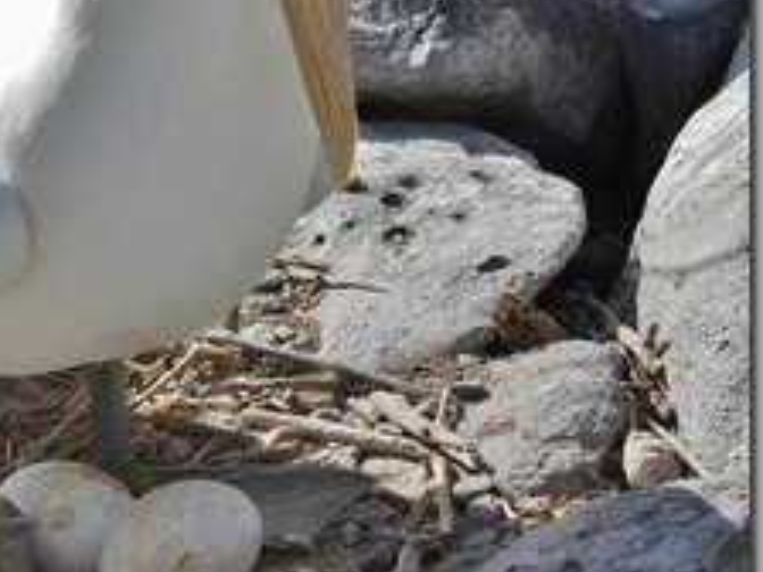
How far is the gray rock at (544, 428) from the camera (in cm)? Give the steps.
Edges: (461, 419), (630, 419)
True size: about 28.6 cm
Apparent size = 630 - 461 = 169 px
Focal length: about 3260 px
Distance = focal length * true size / apparent size = 3260 * 28.6 / 169 = 551.7 cm
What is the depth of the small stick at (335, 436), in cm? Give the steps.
Edges: (245, 416), (426, 455)
True size: about 31.9 cm
Apparent size = sqrt((426 - 245)^2 + (455 - 416)^2) = 185 px
Distance = focal length * true size / apparent size = 3260 * 31.9 / 185 = 562.1 cm
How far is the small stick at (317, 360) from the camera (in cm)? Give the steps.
Edges: (206, 333), (408, 389)
True size: about 37.1 cm
Apparent size = sqrt((408 - 206)^2 + (389 - 333)^2) = 210 px
Distance = focal length * true size / apparent size = 3260 * 37.1 / 210 = 575.9 cm
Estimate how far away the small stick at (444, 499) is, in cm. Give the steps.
Edges: (439, 454), (449, 535)
True size: about 13.4 cm
Apparent size = sqrt((449 - 439)^2 + (535 - 454)^2) = 82 px
Distance = focal length * true size / apparent size = 3260 * 13.4 / 82 = 532.7 cm
